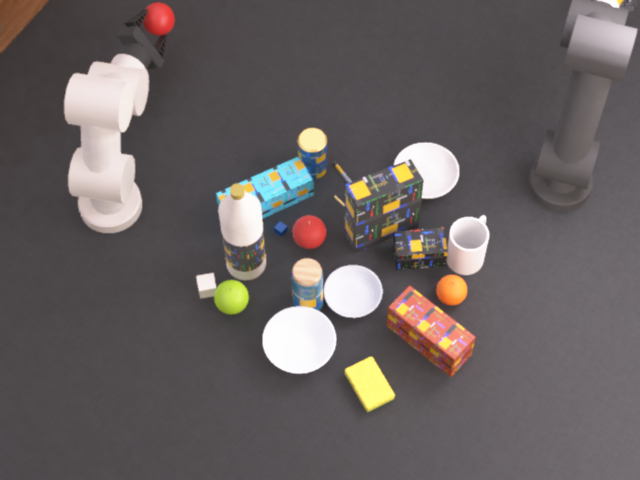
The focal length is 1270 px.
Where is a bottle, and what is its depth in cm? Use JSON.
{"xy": [242, 233], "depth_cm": 263.0}
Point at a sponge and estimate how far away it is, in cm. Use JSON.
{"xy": [369, 384], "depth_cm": 266.1}
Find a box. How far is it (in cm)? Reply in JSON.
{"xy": [382, 205], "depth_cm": 271.0}
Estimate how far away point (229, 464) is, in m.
2.604
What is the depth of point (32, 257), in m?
2.845
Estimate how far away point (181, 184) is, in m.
2.936
